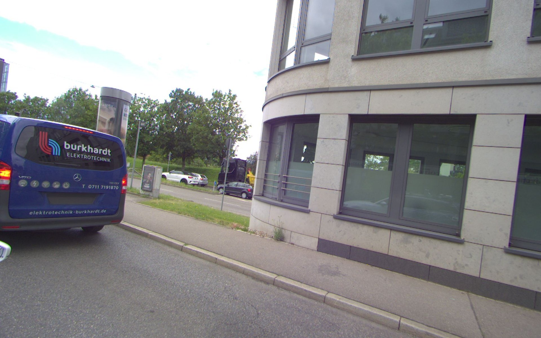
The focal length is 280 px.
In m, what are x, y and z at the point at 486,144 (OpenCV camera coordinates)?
(3.41, -0.49, 4.42)

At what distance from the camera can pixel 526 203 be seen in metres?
4.33

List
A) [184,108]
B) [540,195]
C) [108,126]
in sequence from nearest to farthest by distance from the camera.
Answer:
[540,195] → [108,126] → [184,108]

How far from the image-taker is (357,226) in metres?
5.36

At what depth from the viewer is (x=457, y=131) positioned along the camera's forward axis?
6.34 m

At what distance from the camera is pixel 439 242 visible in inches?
184

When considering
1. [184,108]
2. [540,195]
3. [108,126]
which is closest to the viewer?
[540,195]

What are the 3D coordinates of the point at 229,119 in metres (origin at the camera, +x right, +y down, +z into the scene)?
(-5.13, -6.78, 33.94)

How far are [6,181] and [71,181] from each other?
2.36 feet

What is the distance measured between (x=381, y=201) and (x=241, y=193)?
21.9 metres

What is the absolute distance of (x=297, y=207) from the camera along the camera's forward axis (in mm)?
6127

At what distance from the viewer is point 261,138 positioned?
7.90 meters

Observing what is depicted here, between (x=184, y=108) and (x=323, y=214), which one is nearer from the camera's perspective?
(x=323, y=214)

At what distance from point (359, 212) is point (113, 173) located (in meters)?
4.57

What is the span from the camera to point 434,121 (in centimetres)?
498

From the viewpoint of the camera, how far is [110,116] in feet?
46.9

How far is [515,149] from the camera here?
4.25 meters

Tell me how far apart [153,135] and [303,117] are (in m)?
36.3

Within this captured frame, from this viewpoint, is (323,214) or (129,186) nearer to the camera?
(129,186)

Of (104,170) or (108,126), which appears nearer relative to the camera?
(104,170)

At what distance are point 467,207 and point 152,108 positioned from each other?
40493 millimetres

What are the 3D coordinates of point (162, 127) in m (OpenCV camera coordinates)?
(-16.54, -7.19, 42.00)

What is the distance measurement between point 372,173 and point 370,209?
2.20 feet
